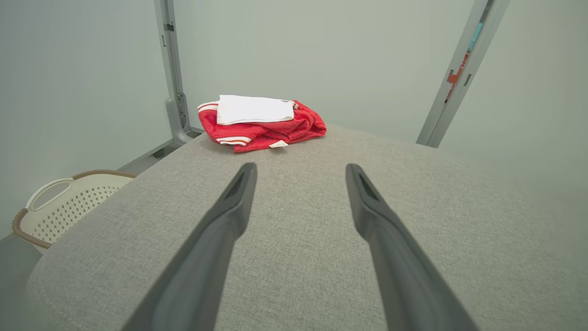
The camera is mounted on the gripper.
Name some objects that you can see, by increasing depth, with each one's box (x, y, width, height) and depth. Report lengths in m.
white folded cloth: [217, 95, 80, 30]; 0.392 m
red jacket: [198, 100, 128, 53]; 0.400 m
beige laundry basket: [12, 170, 124, 78]; 0.560 m

